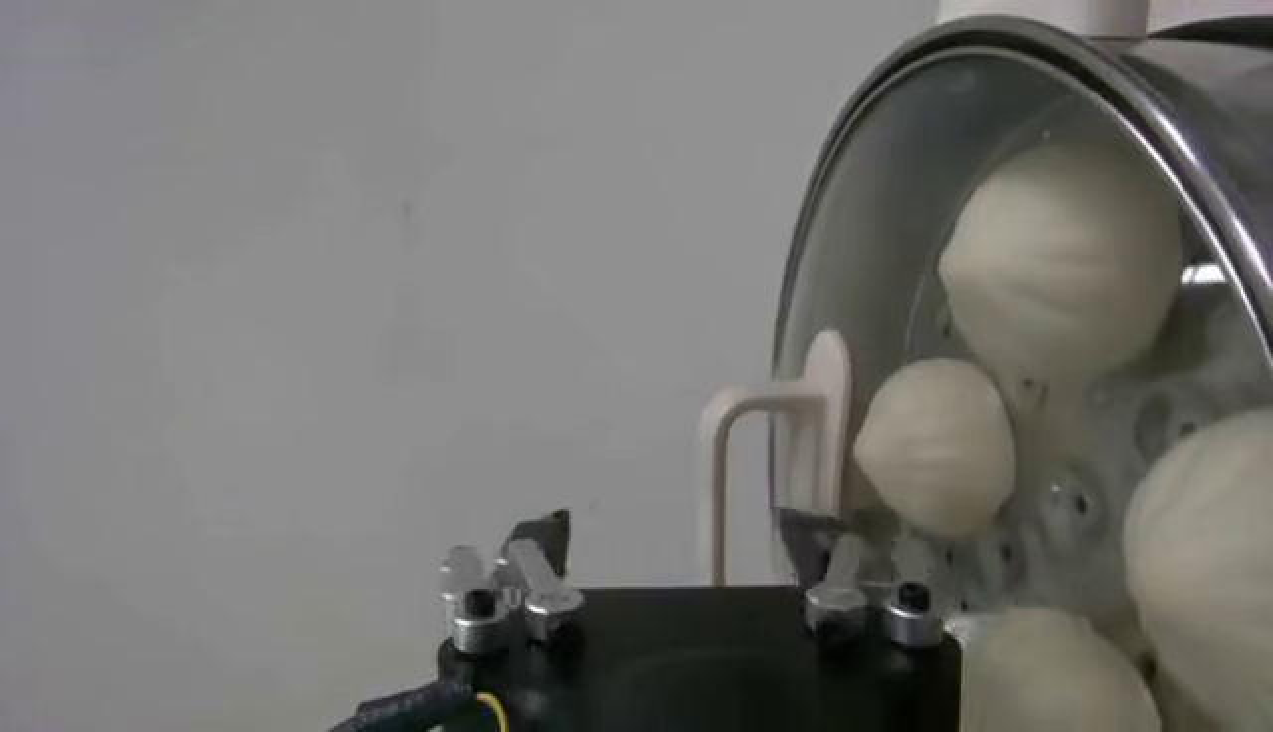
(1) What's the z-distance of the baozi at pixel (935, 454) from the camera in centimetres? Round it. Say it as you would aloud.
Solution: Twenty-six centimetres
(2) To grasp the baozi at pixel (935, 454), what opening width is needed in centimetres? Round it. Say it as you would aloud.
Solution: Seven centimetres
